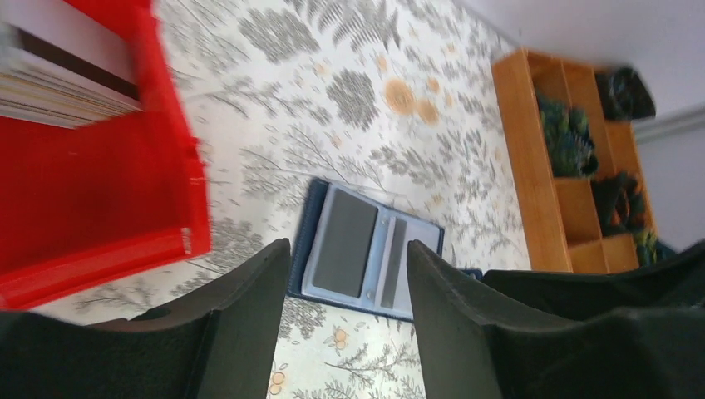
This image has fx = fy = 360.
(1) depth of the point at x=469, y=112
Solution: 447 mm.
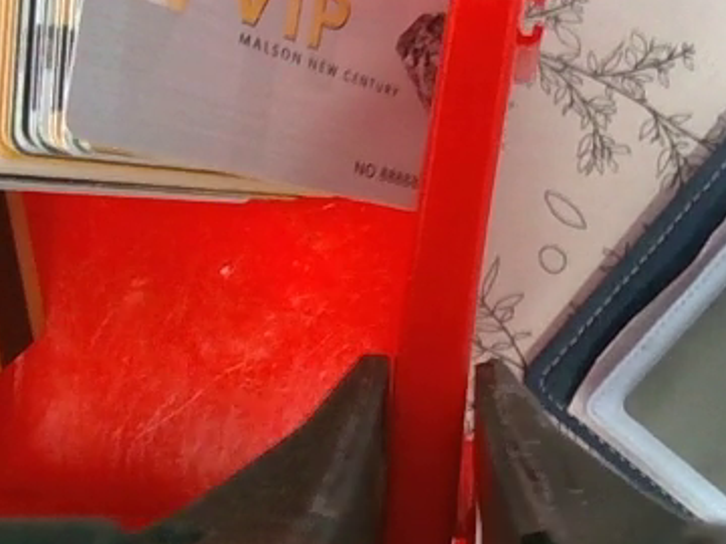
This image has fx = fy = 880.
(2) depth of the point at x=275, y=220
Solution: 202 mm.
